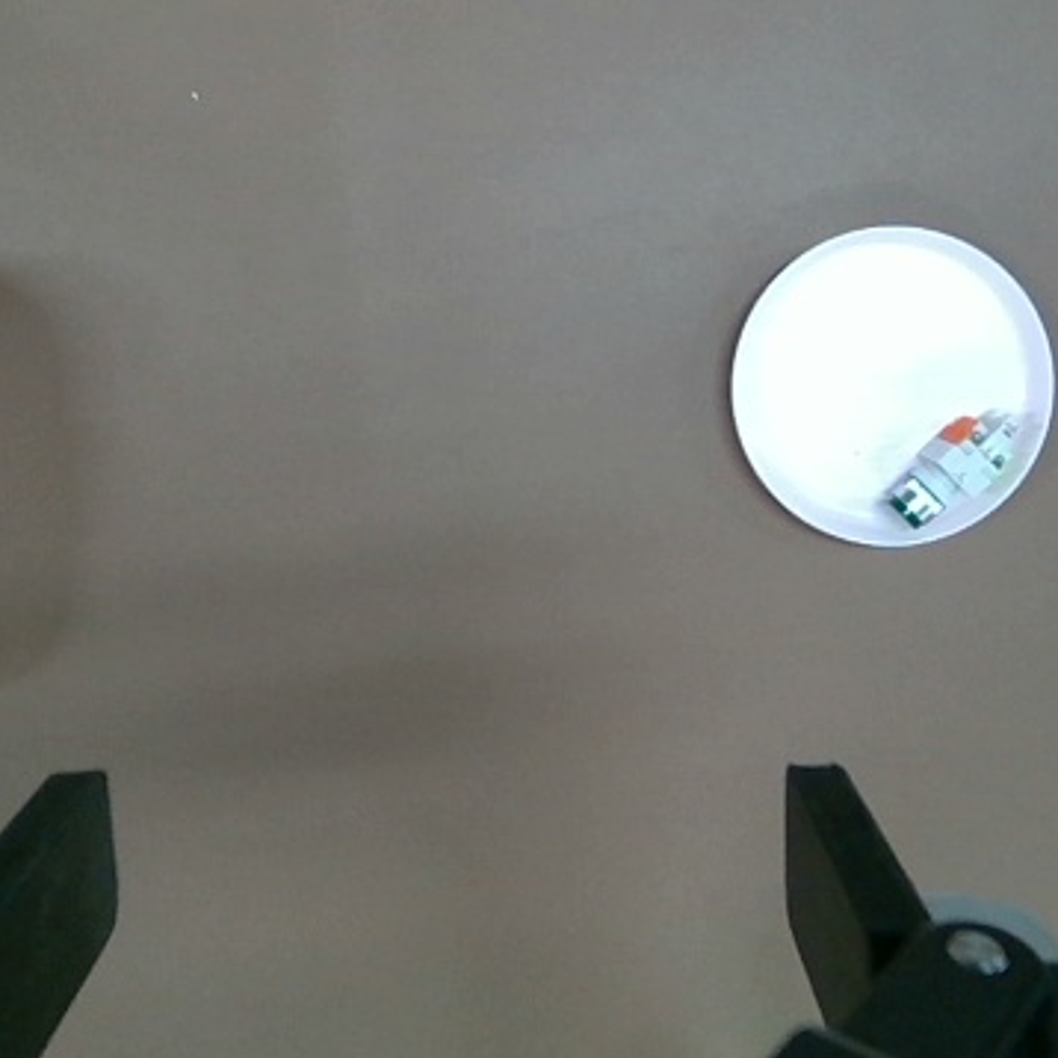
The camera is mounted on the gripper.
Could a parallel gripper set to 4 inches close around the white plate?
A. No
B. Yes
A
Estimate depth: the white plate.
A. 51.4 inches
B. 26.4 inches
B
